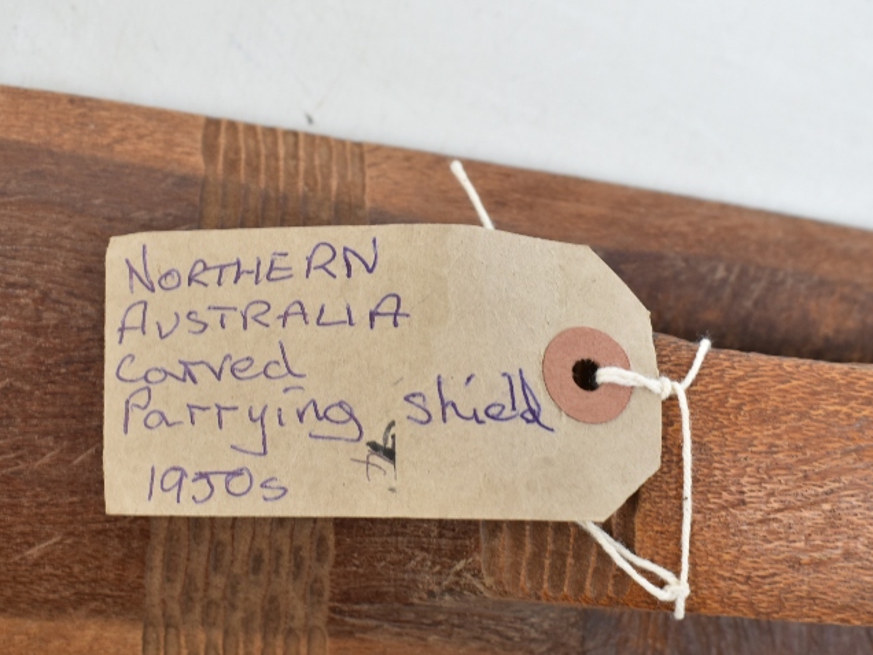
narrower than 0.7 in, the paper tag at (363, 374)? No
How long is it, the paper tag at (363, 374)? A rough figure will do. Approx. 3 in
